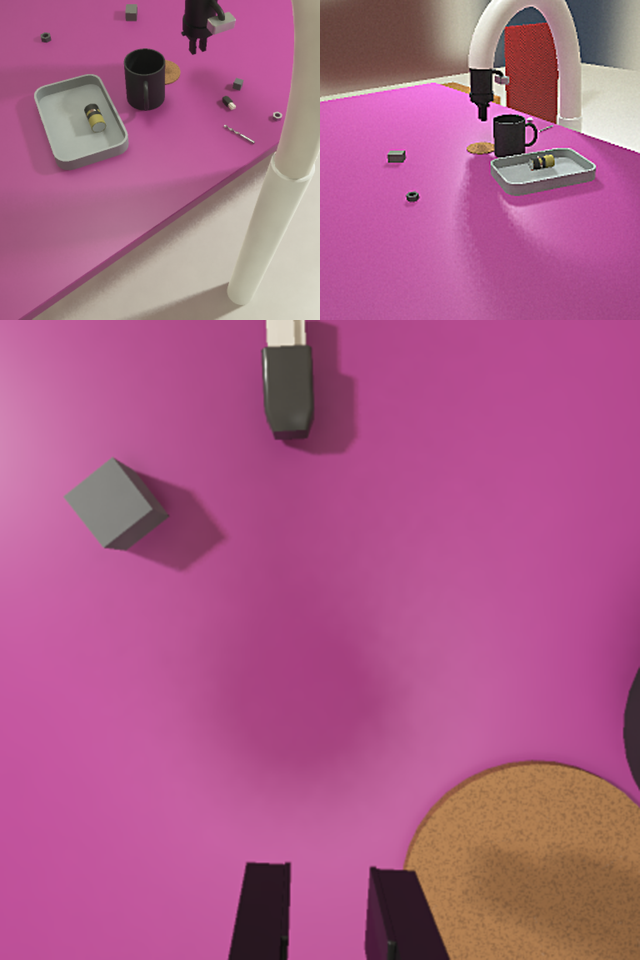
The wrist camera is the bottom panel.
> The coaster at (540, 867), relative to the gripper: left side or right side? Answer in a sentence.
The lateral correction needed for the coaster at (540, 867) is to the right.
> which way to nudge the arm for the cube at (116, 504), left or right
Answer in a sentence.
To reach the cube at (116, 504), the hand has to go left.
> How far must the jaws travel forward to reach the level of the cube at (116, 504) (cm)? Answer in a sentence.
The approach depth from the fingertips to the cube at (116, 504) is about 4.8cm.
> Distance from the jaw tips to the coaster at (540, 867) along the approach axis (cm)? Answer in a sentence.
The forward distance from the fingertips along the approach axis to the coaster at (540, 867) is 6.3cm.
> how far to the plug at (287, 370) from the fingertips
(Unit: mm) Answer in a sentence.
The straight-line distance between the gripper tips and the plug at (287, 370) is 144mm.
